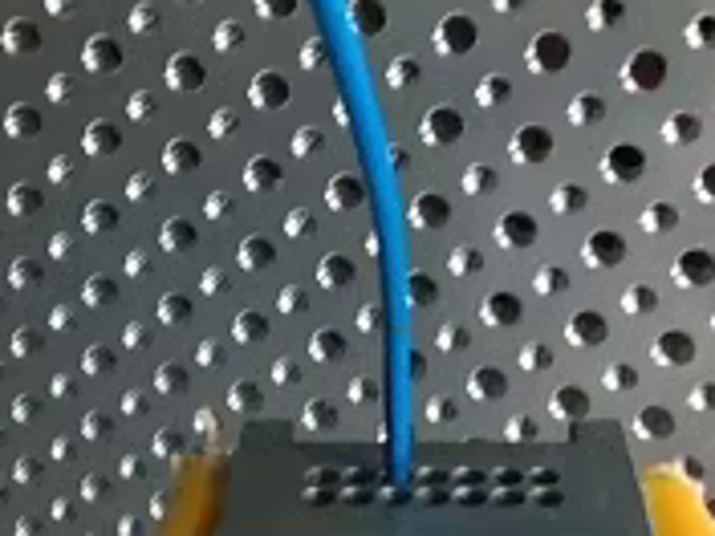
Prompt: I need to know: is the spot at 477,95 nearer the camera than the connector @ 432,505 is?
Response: no

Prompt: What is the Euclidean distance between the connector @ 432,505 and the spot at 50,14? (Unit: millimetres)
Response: roughly 201mm

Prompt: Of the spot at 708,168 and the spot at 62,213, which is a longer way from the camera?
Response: the spot at 62,213

